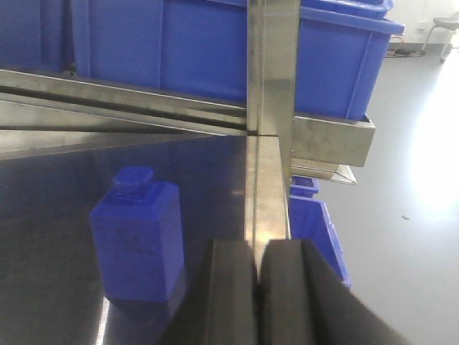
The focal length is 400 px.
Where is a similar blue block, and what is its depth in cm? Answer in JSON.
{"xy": [135, 223], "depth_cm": 25.4}
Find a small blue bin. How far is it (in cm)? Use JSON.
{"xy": [33, 1], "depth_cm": 59.2}
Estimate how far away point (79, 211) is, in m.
0.374
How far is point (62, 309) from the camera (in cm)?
26.9
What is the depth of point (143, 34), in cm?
56.8
